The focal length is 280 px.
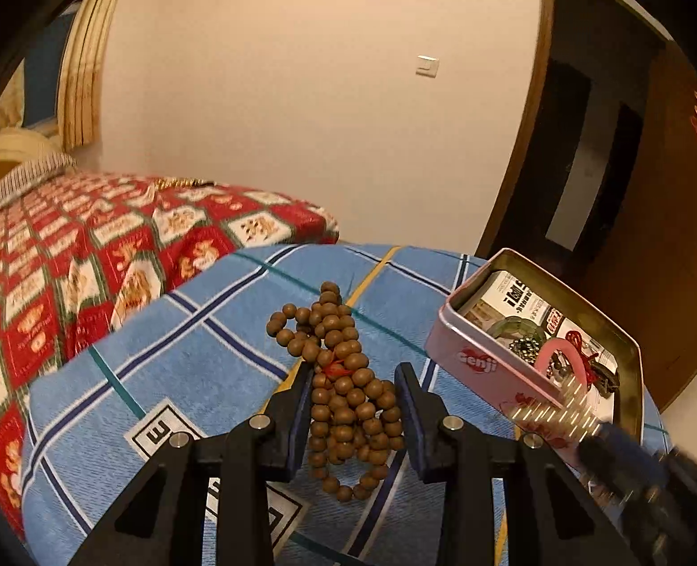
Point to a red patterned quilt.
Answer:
(106, 260)

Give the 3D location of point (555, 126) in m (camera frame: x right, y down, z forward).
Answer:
(1.935, -1.532, 1.735)

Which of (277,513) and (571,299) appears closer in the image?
(277,513)

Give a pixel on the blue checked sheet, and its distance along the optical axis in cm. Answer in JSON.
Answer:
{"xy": [173, 349], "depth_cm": 14.3}

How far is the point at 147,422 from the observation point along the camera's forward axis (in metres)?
0.102

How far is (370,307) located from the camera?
214mm

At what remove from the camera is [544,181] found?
2.062 metres

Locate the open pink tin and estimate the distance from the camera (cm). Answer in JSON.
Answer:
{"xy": [476, 367], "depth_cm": 16.1}

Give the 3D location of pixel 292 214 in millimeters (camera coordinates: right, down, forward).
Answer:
(-85, -104, 404)

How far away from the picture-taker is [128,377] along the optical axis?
0.373 feet

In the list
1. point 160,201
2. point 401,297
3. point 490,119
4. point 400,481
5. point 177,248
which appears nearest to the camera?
point 400,481

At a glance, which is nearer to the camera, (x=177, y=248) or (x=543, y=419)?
(x=543, y=419)

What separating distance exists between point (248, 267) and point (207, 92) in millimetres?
1563

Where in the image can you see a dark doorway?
[575, 170]

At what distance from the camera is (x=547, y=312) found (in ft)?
0.767

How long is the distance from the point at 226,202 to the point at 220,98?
1274 millimetres

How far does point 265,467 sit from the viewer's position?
2.41 inches

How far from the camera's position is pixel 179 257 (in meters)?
0.246

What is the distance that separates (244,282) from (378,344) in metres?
0.113

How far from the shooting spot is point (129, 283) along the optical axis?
0.191 m

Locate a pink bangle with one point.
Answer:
(561, 349)

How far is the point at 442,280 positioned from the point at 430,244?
3.497 feet
